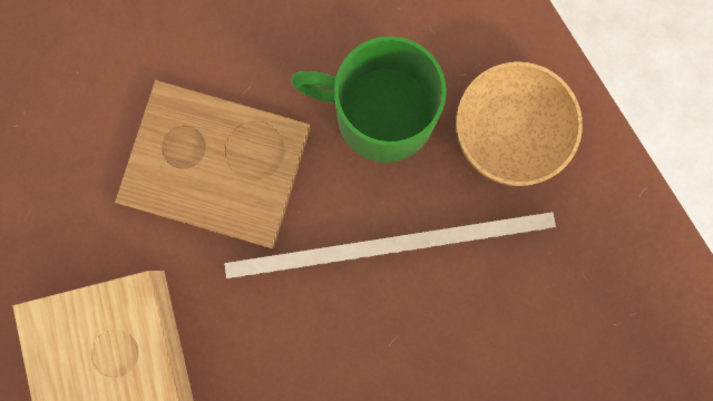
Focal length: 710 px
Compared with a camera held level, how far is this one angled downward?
about 84 degrees
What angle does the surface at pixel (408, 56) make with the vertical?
about 0 degrees
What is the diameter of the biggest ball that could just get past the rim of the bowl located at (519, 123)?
about 9.4 centimeters
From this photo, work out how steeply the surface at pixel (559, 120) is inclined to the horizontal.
about 46 degrees
